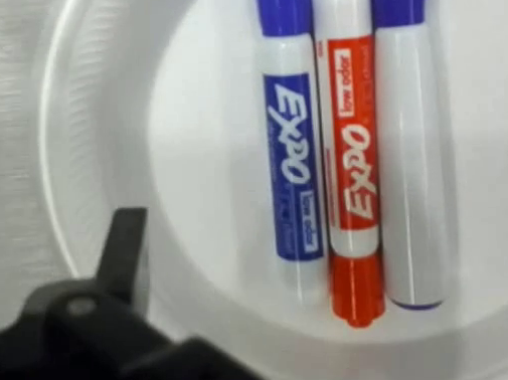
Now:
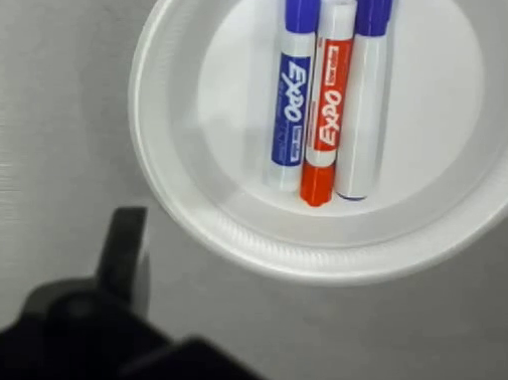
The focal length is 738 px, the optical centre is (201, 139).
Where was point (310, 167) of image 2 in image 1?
[340, 260]
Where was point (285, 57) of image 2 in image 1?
[268, 80]
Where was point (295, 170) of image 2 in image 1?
[316, 267]
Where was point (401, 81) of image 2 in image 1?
[467, 105]
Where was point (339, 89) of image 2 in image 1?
[364, 122]
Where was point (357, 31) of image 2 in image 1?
[377, 21]
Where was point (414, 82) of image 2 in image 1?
[489, 104]
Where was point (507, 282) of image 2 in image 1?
out of view
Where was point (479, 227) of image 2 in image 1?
out of view
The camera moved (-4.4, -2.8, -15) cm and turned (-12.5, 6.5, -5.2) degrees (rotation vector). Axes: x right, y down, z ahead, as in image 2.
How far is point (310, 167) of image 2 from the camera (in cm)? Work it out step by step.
In image 1: (340, 260)
Lens distortion: small
Corrected for the turn = (340, 260) rotated by (12.5, -6.5, 5.2) degrees = (249, 105)
Parallax in y = 105 − 167 = -62 px
Pixels from centre = 105 − 139 = -34 px
Depth = (focal length × move down − pixels from centre × move ahead) / parallax = (738 × (-2.8) − (-34) × (-15)) / (-62) = (-2066.4 − 510) / (-62) = -2576.4 / (-62) = 41.6 cm
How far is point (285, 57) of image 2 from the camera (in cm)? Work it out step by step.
In image 1: (268, 80)
Lens distortion: small
Corrected for the turn = (268, 80) rotated by (12.5, -6.5, 5.2) degrees = (198, -84)
Parallax in y = -84 − 57 = -141 px
Pixels from centre = -84 − 139 = -223 px
Depth = (focal length × move down − pixels from centre × move ahead) / parallax = (738 × (-2.8) − (-223) × (-15)) / (-141) = (-2066.4 − 3345) / (-141) = -5411.4 / (-141) = 38.4 cm
